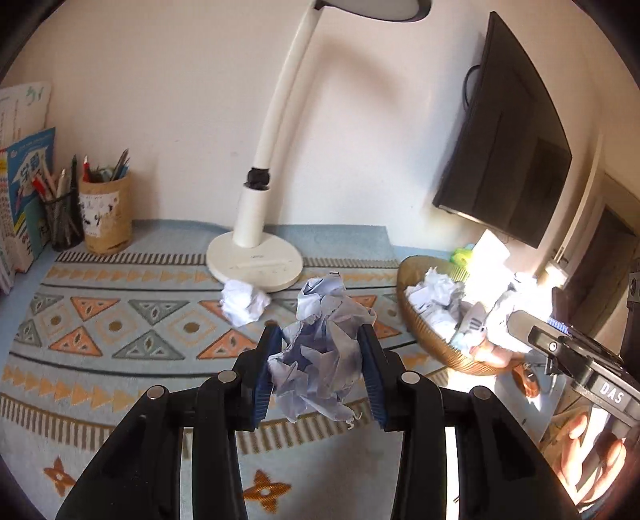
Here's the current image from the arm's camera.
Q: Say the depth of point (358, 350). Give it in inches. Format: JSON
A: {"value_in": 3.9}
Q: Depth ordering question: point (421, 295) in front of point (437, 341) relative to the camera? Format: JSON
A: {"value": false}
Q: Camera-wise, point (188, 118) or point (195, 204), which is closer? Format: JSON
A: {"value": "point (188, 118)"}
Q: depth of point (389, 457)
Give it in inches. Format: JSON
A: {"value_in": 7.4}
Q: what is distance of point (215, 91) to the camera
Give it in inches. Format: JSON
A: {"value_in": 11.5}
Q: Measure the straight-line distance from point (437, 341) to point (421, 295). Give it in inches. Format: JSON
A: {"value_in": 3.6}
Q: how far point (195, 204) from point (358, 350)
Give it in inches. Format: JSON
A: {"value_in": 16.2}
